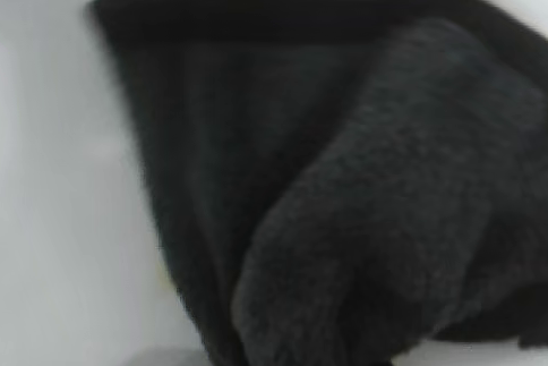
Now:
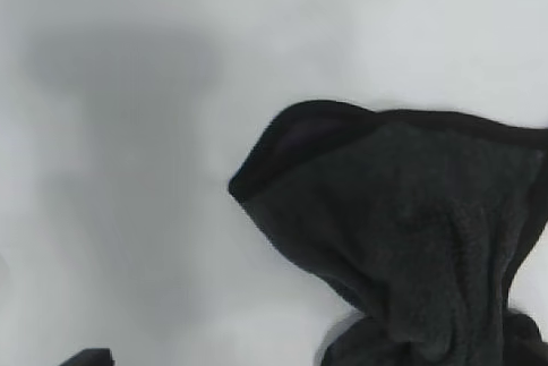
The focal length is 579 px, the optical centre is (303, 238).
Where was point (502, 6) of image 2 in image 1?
out of view
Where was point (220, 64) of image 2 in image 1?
out of view
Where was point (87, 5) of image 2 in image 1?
out of view
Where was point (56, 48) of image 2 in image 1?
out of view
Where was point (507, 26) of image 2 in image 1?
out of view
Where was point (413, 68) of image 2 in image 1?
out of view
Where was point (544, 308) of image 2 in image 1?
out of view
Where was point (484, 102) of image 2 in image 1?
out of view
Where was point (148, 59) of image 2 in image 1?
out of view
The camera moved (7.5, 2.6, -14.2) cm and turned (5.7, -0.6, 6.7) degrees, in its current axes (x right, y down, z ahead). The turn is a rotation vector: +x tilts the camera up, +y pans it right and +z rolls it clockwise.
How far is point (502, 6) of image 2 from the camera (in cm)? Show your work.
Match in image 1: out of view, so can't triangulate
Depth by eye: about 23.4 cm
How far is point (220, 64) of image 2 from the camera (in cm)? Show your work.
Match in image 1: out of view, so can't triangulate
Depth by eye: about 25.8 cm
